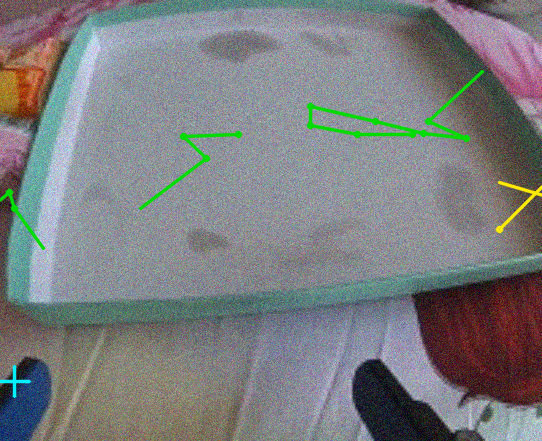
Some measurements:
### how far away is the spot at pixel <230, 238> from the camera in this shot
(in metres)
about 0.162 metres

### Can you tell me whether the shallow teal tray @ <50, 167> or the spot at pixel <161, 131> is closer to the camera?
the shallow teal tray @ <50, 167>

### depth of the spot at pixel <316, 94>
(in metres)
about 0.218 metres

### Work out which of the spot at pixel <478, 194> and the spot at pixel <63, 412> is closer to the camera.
the spot at pixel <63, 412>

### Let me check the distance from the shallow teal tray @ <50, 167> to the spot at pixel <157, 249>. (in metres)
about 0.073 metres

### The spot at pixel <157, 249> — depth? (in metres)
about 0.157 metres

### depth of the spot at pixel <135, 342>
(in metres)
about 0.135 metres

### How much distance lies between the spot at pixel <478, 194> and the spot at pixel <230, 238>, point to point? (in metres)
about 0.146 metres

